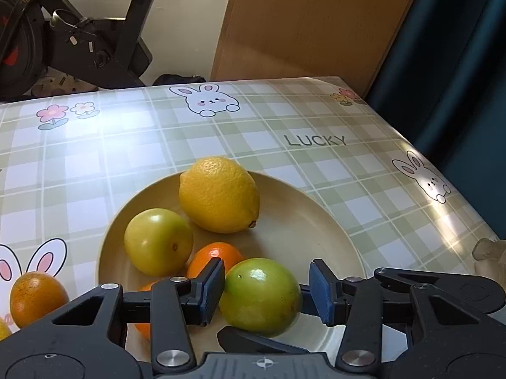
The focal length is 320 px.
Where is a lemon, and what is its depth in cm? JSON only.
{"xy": [219, 194], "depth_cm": 21.6}
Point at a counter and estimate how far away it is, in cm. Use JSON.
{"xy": [125, 142], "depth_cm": 29.7}
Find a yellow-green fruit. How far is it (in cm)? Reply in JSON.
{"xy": [158, 242], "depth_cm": 18.6}
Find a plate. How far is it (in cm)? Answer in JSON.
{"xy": [314, 209], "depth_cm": 26.7}
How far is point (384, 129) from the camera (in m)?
0.466
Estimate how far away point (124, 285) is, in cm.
18.9
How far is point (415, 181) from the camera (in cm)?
38.8
